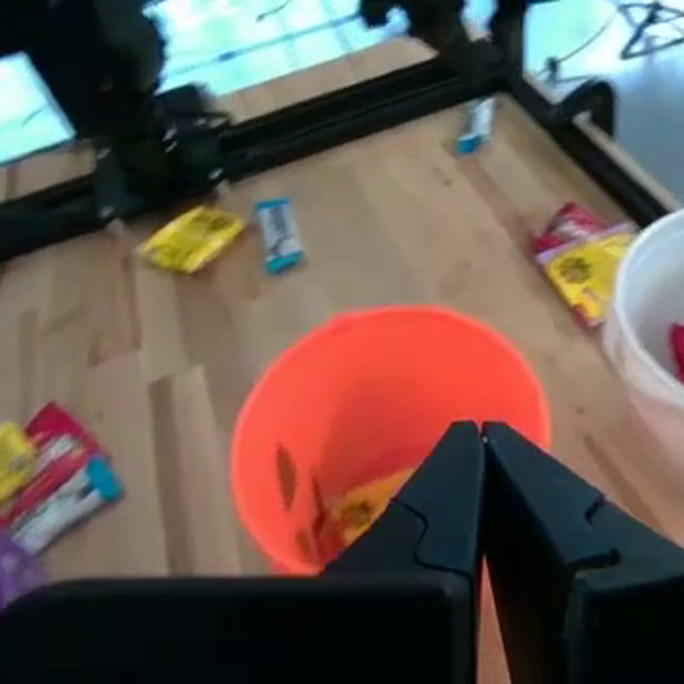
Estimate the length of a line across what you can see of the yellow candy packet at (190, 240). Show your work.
True span: about 7.9 cm
Opposite edges: (157, 265), (227, 213)
Span in pixels = sqrt((227 - 157)^2 + (265 - 213)^2) = 87 px
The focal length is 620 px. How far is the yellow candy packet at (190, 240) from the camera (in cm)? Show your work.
Distance from the camera = focal length * true span / span in pixels = 620 * 7.9 / 87 = 56.3 cm
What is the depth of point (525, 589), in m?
0.075
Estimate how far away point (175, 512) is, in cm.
39.6
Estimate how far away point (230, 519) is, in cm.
38.8
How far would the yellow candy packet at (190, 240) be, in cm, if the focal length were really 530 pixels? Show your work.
Distance from the camera = focal length * true span / span in pixels = 530 * 7.9 / 87 = 48.1 cm
